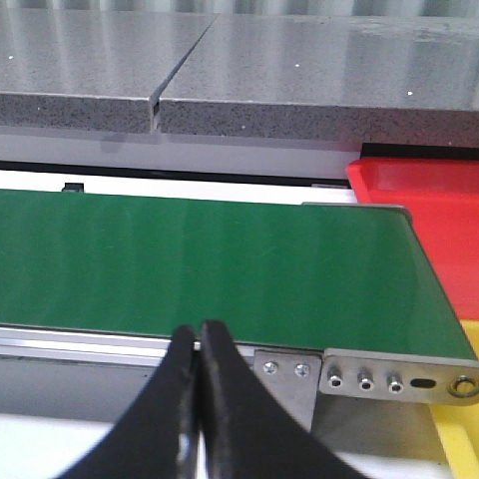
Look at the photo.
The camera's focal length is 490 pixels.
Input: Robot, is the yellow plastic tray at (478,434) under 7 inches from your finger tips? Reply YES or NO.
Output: NO
